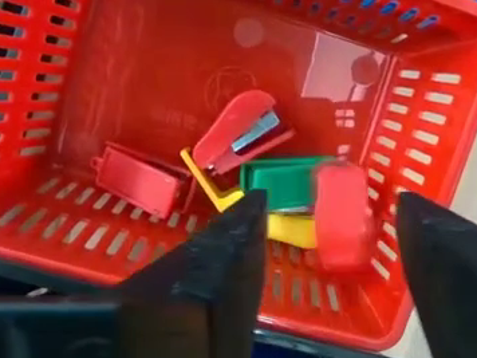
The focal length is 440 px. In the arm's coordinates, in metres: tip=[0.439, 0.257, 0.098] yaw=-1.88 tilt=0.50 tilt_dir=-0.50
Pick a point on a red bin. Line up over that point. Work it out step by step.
Red bin: pixel (12, 73)
Spot straight below the gripper: (311, 214)
Gap right in the image ~ -0.100 m
Gap up in the image ~ 0.046 m
Image right, in the arm's axes = (cos(yaw), sin(yaw)) = (cos(-1.88), sin(-1.88)) = (-0.304, -0.953)
Image up, in the arm's axes = (-sin(yaw), cos(yaw)) = (0.953, -0.304)
Move = gap right * image right + gap up * image up = -0.100 * (-0.304, -0.953) + 0.046 * (0.953, -0.304) = (0.074, 0.081) m
New position = tip + move = (0.439, 0.257) + (0.074, 0.081) = (0.513, 0.338) m
Distance to move = sqrt(0.074**2 + 0.081**2) = 0.110 m
Lined up already (within 0.02 m)? 0.110 >= 0.02, so no
